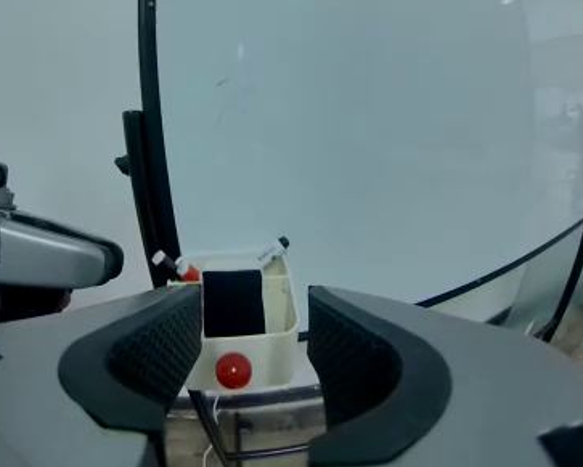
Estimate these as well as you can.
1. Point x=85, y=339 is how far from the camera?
2.2 inches
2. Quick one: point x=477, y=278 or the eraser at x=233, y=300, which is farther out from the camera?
point x=477, y=278
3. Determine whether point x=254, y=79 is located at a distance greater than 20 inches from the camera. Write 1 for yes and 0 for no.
0
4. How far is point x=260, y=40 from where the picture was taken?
7.6 inches
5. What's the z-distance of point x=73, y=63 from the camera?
6.2 inches
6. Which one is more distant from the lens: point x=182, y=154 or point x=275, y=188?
point x=275, y=188
